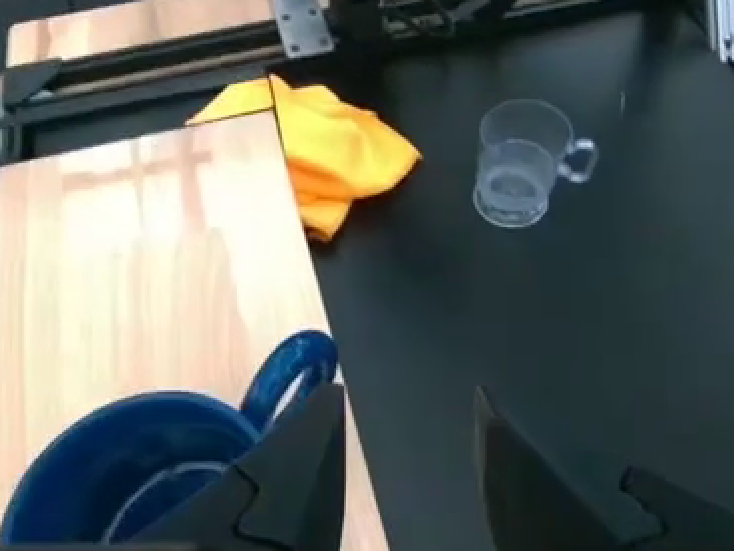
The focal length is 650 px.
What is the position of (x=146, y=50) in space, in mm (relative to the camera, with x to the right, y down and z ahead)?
(-249, -252, 727)

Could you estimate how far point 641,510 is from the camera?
6.4 centimetres

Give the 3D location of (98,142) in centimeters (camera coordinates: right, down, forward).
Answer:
(-27.7, -13.7, 66.2)

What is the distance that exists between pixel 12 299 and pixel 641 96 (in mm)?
608

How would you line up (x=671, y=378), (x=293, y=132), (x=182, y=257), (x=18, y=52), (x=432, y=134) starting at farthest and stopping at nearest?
(x=18, y=52)
(x=432, y=134)
(x=293, y=132)
(x=671, y=378)
(x=182, y=257)

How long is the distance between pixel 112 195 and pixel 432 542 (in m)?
0.33

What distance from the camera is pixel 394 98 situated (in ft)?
2.26

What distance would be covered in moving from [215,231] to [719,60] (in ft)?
1.92

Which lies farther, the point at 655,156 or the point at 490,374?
the point at 655,156

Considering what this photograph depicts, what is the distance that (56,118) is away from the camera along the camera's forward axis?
67.4 cm

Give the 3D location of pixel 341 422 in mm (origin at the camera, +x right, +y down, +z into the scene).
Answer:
(-4, 21, 91)

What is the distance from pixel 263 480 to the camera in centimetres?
7.0

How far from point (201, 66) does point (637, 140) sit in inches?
18.32

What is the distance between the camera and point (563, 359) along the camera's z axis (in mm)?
515

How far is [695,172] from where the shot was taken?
0.62m

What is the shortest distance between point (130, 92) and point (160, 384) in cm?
44.5

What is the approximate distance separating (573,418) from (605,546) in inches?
17.85

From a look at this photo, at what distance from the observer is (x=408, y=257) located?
576mm

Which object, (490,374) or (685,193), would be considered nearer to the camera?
(490,374)

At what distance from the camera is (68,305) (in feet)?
1.26

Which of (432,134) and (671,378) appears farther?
(432,134)

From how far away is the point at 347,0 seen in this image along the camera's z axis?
66.1 cm

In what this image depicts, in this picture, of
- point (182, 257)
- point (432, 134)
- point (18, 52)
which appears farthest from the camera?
point (18, 52)
